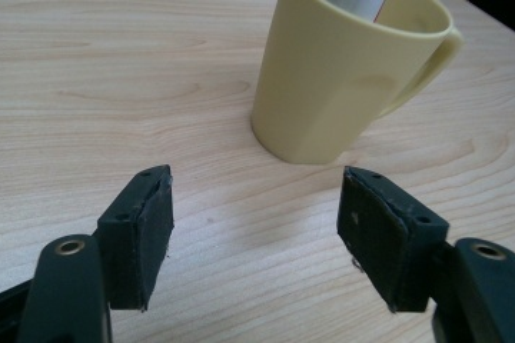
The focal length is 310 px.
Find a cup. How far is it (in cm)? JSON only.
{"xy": [346, 65], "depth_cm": 14.3}
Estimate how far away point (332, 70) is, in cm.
14.8
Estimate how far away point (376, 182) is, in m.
0.088
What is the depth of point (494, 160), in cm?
26.2
